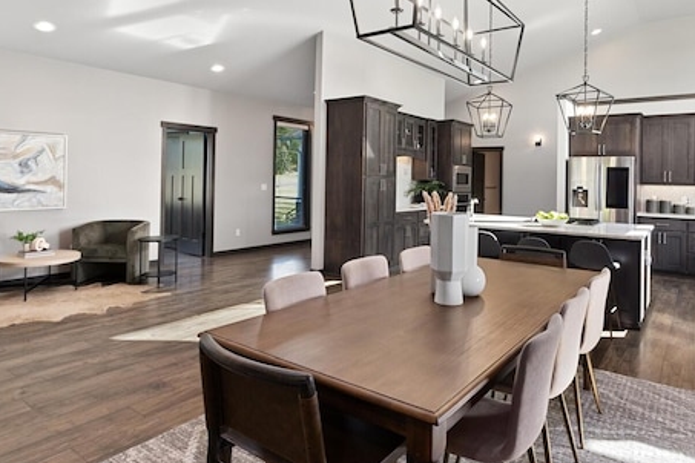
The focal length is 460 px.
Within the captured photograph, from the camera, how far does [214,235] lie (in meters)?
7.75

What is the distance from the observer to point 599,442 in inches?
91.8

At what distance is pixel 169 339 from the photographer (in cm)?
390

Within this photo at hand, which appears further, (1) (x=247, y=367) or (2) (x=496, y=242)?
(2) (x=496, y=242)

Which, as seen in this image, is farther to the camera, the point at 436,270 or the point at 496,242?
the point at 496,242

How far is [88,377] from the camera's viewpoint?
3199 millimetres

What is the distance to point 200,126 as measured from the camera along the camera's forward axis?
7381 millimetres

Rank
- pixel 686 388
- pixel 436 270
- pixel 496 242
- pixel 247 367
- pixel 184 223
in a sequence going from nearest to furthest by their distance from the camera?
pixel 247 367, pixel 436 270, pixel 686 388, pixel 496 242, pixel 184 223

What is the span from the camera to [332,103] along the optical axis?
6220mm

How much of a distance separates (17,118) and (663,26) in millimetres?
9159

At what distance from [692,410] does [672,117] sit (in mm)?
5535

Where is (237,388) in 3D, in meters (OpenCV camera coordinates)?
(-0.31, 0.44, 1.37)

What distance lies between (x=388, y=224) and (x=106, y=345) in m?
3.87

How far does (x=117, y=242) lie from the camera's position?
6.22 meters

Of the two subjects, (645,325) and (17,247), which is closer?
(645,325)

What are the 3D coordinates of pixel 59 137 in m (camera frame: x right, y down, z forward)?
(-3.57, -1.19, 5.98)

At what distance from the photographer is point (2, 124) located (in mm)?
5549

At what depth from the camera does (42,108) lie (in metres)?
5.82

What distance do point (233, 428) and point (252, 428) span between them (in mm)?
106

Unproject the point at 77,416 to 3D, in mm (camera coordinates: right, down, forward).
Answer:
(-1455, 993, 2709)

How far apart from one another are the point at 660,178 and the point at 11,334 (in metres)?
8.03

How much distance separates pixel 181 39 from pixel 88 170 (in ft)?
7.05

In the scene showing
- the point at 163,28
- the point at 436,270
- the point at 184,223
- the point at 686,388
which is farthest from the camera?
the point at 184,223
